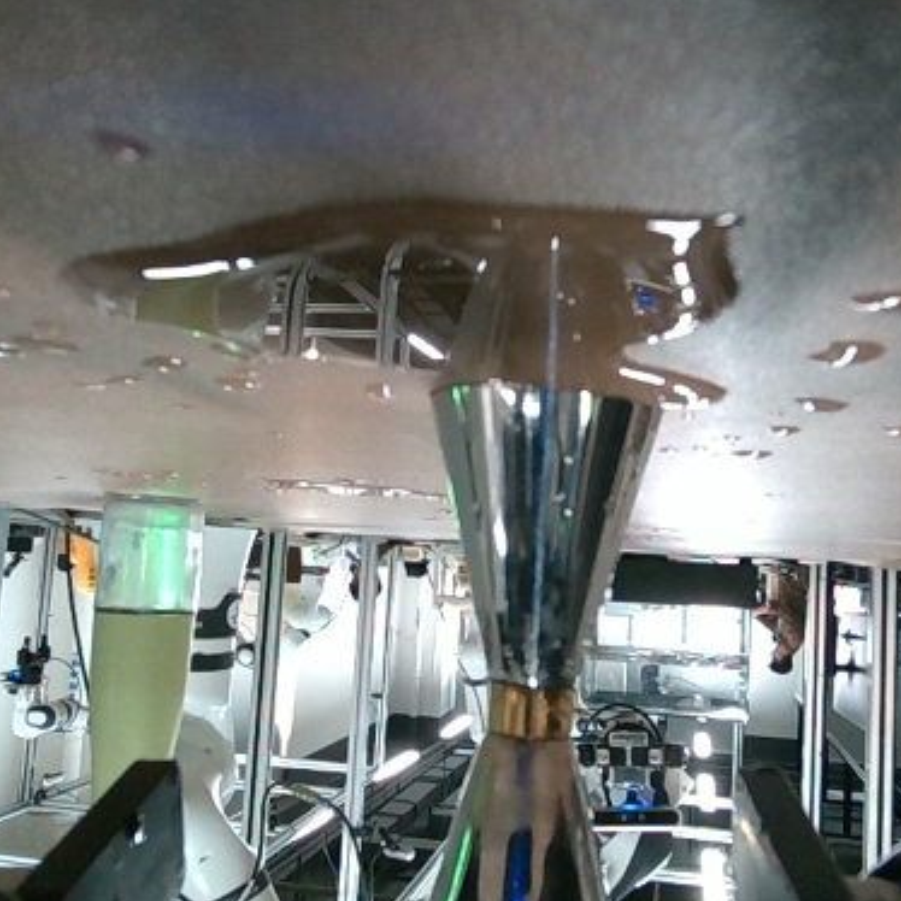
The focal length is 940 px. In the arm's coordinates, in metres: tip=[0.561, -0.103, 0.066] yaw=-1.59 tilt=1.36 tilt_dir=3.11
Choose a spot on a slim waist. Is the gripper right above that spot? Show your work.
Slim waist: pixel (533, 680)
Where the gripper would land: (475, 402)
Offset right in the image ≈ 0.013 m
Offset up in the image ≈ 0.012 m (as if seen from straight overhead; perspective puts the point's pixel below the landing spot)
Image right, in the arm's axes = (cos(yaw), sin(yaw)) = (cos(-1.59), sin(-1.59)) = (-0.019, -1.000)
Image up, in the arm's axes = (-sin(yaw), cos(yaw)) = (1.000, -0.019)
Move = offset right · image right + offset up · image up = 0.013 · (-0.019, -1.000) + 0.012 · (1.000, -0.019) = (0.012, -0.013) m
Target = tip + move = (0.561, -0.103) + (0.012, -0.013) = (0.573, -0.116) m
Distance to move = √(0.012² + (-0.013)²) = 0.018 m
Lined up (within 0.02 m)? 0.018 < 0.02, so yes
